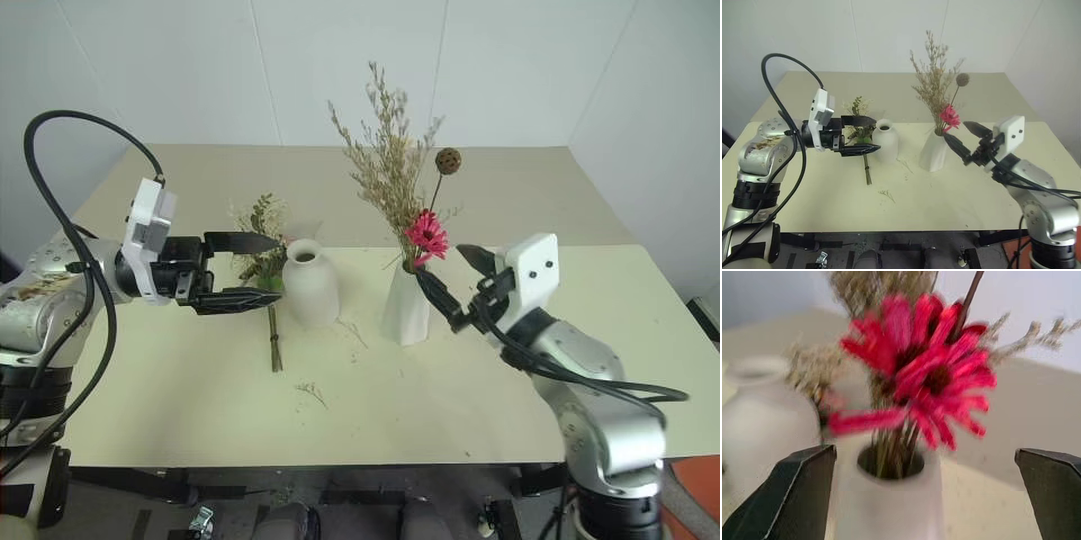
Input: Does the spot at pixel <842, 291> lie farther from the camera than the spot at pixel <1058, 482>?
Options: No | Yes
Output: Yes
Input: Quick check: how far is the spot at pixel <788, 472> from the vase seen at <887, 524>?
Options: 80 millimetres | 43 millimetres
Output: 80 millimetres
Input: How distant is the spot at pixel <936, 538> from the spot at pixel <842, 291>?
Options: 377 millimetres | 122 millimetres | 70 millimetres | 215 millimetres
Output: 122 millimetres
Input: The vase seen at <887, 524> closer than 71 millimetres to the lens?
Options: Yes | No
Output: No
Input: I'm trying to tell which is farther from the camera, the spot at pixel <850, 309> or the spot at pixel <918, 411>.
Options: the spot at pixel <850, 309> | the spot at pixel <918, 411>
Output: the spot at pixel <850, 309>
